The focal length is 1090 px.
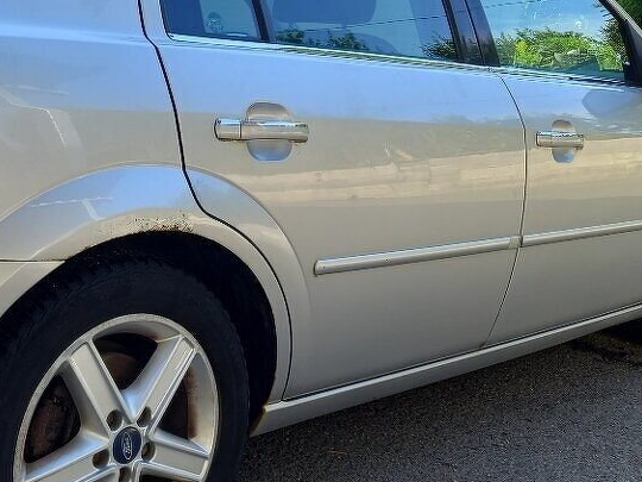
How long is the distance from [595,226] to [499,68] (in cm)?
64

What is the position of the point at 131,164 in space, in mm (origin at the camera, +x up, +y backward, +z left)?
(138, -1945, 344)

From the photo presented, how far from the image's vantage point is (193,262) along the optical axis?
2.17 m

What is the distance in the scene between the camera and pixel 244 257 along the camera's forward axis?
7.19ft

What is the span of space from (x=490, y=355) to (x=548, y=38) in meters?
0.97

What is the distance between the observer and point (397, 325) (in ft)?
8.88

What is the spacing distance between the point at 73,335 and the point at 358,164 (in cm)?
83

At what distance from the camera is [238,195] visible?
216 centimetres

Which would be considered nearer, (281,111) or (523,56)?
(281,111)

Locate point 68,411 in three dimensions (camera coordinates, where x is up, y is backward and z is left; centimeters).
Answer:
(-32, -201, 48)

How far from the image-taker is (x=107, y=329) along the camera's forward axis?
6.46ft

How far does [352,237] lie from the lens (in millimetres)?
2457

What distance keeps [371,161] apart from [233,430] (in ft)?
2.22

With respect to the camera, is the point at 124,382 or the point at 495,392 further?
the point at 495,392

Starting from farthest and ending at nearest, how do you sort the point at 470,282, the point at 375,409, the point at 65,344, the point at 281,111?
the point at 375,409 > the point at 470,282 > the point at 281,111 > the point at 65,344

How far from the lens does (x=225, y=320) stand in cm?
220

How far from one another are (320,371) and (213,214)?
0.60 m

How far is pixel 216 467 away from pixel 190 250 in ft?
1.52

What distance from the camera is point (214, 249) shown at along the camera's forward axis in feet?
7.18

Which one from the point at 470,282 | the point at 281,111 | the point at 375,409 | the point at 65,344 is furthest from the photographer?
the point at 375,409

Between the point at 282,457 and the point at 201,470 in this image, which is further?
the point at 282,457

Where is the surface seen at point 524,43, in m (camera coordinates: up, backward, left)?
(0.57, -3.21, -0.58)

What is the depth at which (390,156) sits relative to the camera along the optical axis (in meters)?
2.52
